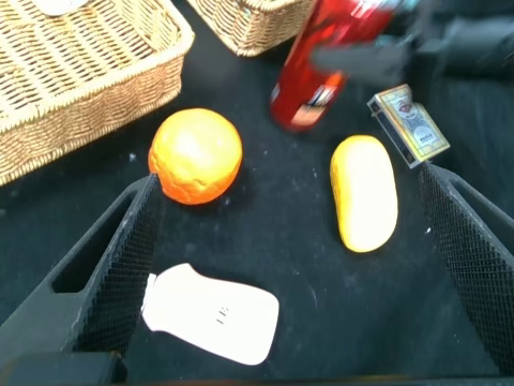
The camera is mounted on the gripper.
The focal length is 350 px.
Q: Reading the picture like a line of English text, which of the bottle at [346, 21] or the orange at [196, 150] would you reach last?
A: The bottle
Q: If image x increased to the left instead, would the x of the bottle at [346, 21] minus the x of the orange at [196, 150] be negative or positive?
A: Negative
